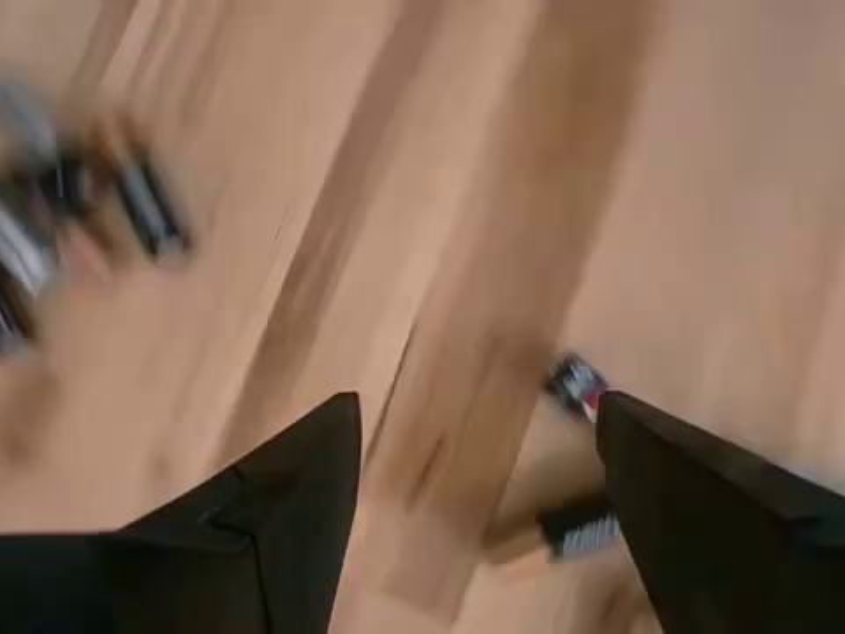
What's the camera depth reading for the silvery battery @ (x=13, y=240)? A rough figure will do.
7 inches
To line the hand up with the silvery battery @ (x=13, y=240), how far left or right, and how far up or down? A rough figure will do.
Left 6 inches / up 1 inch
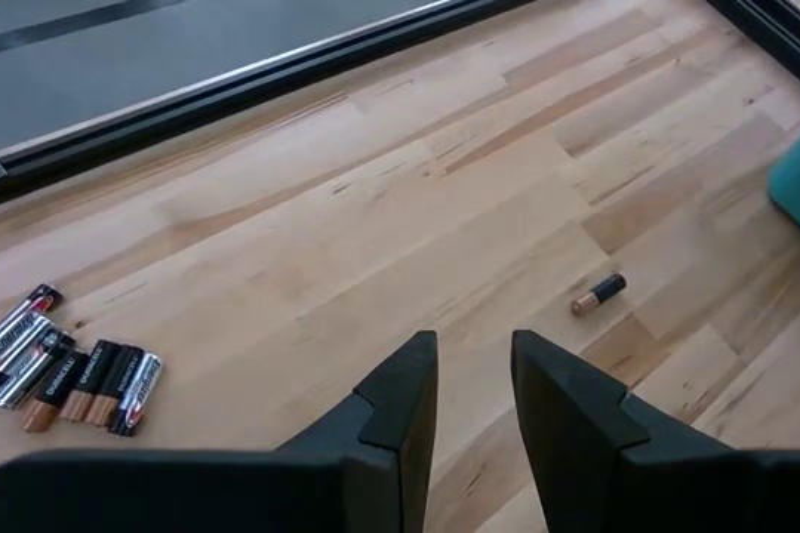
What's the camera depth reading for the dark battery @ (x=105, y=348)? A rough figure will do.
11 inches
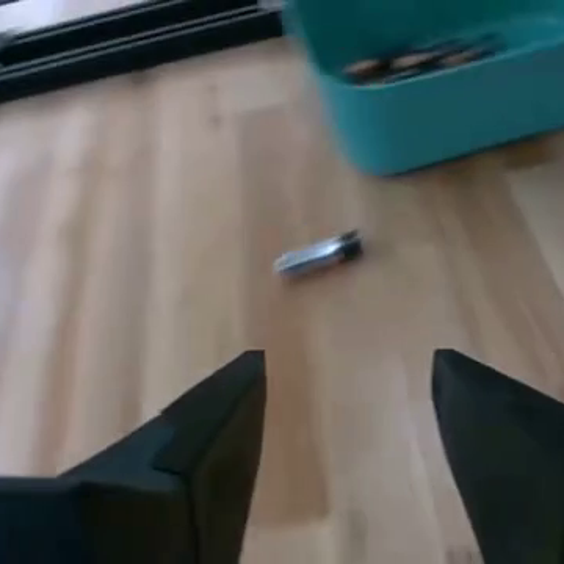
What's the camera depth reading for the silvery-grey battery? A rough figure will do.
11 inches
